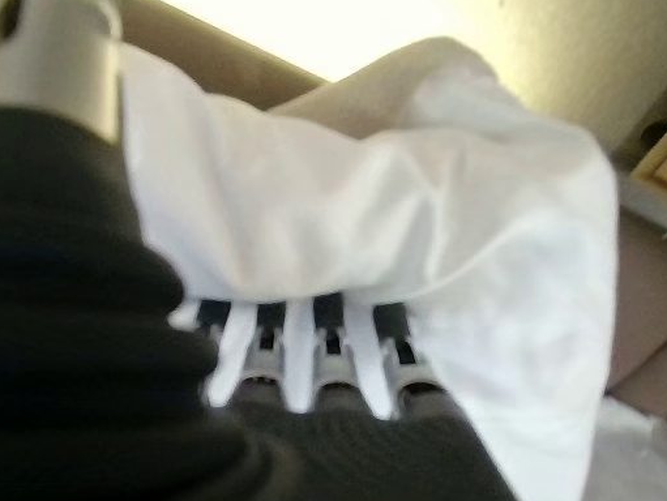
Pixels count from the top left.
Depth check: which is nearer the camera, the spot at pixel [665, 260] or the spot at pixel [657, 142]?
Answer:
The spot at pixel [665, 260].
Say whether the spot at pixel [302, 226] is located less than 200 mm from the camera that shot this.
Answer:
Yes.
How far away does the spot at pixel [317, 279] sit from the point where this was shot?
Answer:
Roughly 135 mm.
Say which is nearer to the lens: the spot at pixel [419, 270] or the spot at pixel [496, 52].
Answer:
The spot at pixel [419, 270].
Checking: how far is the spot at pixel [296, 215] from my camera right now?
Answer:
Roughly 133 mm.
